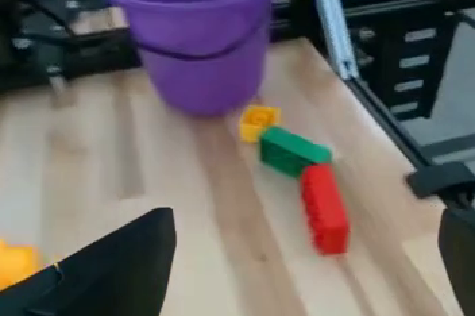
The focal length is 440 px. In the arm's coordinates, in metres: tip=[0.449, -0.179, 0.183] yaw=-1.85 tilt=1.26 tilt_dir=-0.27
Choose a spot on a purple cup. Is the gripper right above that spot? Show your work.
Purple cup: at (196, 20)
Where the gripper would land: below the picture
Gap right in the picture ~ -0.073 m
Gap up in the picture ~ 0.264 m
Picture right, in the arm's axes = (cos(yaw), sin(yaw)) = (cos(-1.85), sin(-1.85)) = (-0.276, -0.961)
Picture up, in the arm's axes = (-sin(yaw), cos(yaw)) = (0.961, -0.276)
Move = gap right * picture right + gap up * picture up = -0.073 * (-0.276, -0.961) + 0.264 * (0.961, -0.276) = (0.274, -0.003) m
Target = tip + move = (0.449, -0.179) + (0.274, -0.003) = (0.723, -0.182) m
Distance to move = sqrt(0.274**2 + (-0.003)**2) = 0.274 m
Lined up (within 0.02 m)? 0.274 >= 0.02, so no
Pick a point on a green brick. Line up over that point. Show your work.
Green brick: at (296, 150)
Where the gripper would land: below the picture
Gap right in the picture ~ 0.004 m
Gap up in the picture ~ 0.215 m
Picture right, in the arm's axes = (cos(yaw), sin(yaw)) = (cos(-1.85), sin(-1.85)) = (-0.276, -0.961)
Picture up, in the arm's axes = (-sin(yaw), cos(yaw)) = (0.961, -0.276)
Move = gap right * picture right + gap up * picture up = 0.004 * (-0.276, -0.961) + 0.215 * (0.961, -0.276) = (0.206, -0.063) m
Target = tip + move = (0.449, -0.179) + (0.206, -0.063) = (0.655, -0.242) m
Distance to move = sqrt(0.206**2 + (-0.063)**2) = 0.215 m
Lined up before the move (within 0.02 m)? 0.215 >= 0.02, so no
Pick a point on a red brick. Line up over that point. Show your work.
Red brick: at (324, 207)
Where the gripper would land: below the picture
Gap right in the picture ~ 0.021 m
Gap up in the picture ~ 0.153 m
Picture right, in the arm's axes = (cos(yaw), sin(yaw)) = (cos(-1.85), sin(-1.85)) = (-0.276, -0.961)
Picture up, in the arm's axes = (-sin(yaw), cos(yaw)) = (0.961, -0.276)
Move = gap right * picture right + gap up * picture up = 0.021 * (-0.276, -0.961) + 0.153 * (0.961, -0.276) = (0.141, -0.062) m
Target = tip + move = (0.449, -0.179) + (0.141, -0.062) = (0.590, -0.241) m
Distance to move = sqrt(0.141**2 + (-0.062)**2) = 0.154 m
Lined up before the move (within 0.02 m)? 0.154 >= 0.02, so no
